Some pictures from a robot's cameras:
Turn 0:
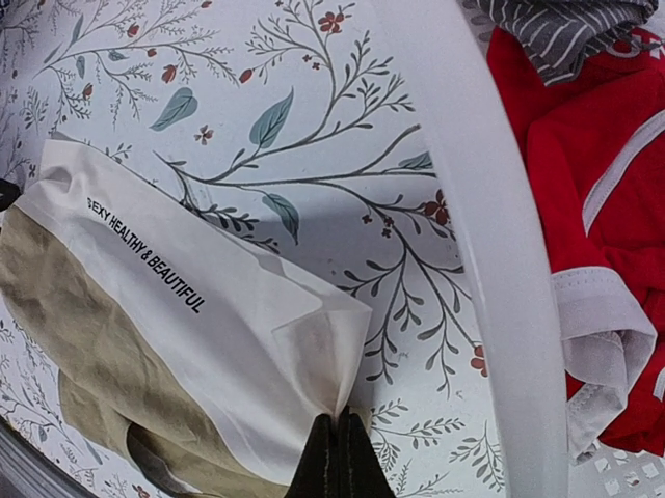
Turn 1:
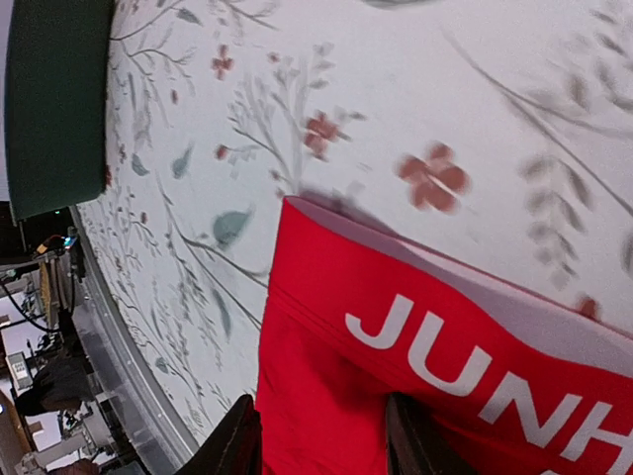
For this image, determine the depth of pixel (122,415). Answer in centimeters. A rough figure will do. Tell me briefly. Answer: About 53 centimeters.
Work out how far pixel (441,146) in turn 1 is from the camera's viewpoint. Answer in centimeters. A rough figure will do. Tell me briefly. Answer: Roughly 7 centimeters.
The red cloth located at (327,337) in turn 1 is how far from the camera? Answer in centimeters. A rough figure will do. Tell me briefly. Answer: Maybe 10 centimeters.
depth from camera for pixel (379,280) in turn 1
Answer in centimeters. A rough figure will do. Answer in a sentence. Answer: That's 9 centimeters.
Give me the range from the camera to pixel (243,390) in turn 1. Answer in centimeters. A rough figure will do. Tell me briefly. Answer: 15 centimeters, roughly.
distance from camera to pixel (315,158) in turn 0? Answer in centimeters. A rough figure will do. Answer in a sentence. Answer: I'd estimate 16 centimeters.
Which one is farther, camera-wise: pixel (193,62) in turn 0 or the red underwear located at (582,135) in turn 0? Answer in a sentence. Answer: Pixel (193,62) in turn 0 is further away.
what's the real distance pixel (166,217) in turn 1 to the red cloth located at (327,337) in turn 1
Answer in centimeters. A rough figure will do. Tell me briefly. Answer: Roughly 12 centimeters.
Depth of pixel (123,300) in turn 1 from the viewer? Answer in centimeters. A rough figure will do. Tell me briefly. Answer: Looks like 27 centimeters.
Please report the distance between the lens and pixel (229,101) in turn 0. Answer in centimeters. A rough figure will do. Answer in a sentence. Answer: It's about 17 centimeters away.
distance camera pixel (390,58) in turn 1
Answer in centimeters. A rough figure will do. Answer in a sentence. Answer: Its depth is about 7 centimeters.
